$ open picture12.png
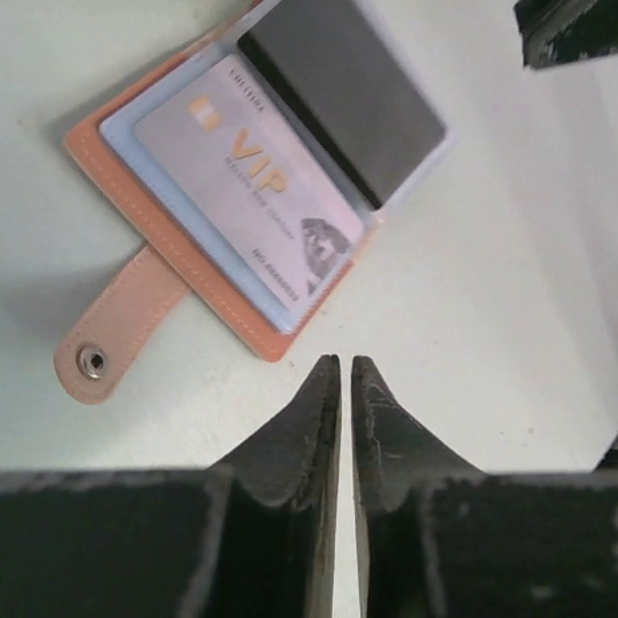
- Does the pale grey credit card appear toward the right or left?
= left
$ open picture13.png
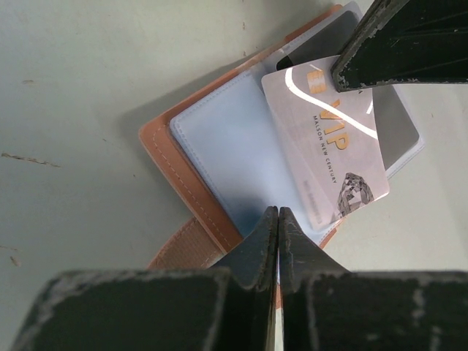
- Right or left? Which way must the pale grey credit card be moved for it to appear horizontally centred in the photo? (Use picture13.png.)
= left
